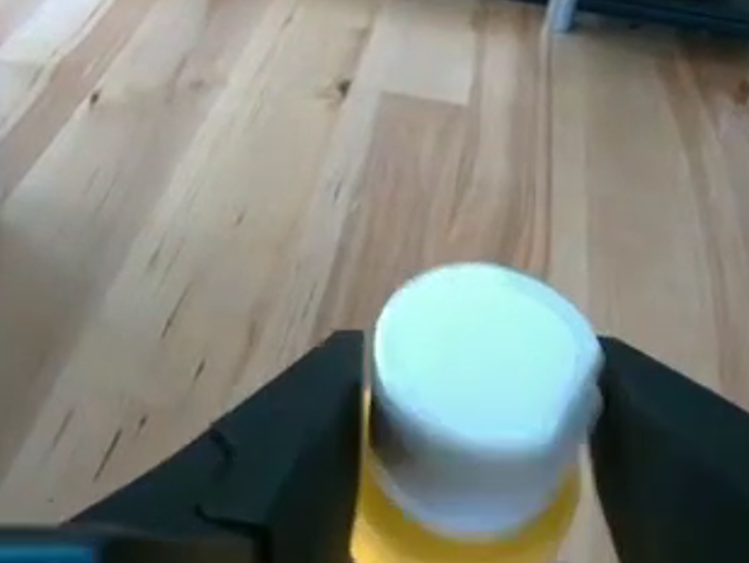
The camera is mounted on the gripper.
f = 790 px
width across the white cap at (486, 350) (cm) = 2.5
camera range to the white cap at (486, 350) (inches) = 3.5
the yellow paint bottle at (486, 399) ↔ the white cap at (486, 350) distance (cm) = 0.6
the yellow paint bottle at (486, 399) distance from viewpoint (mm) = 84
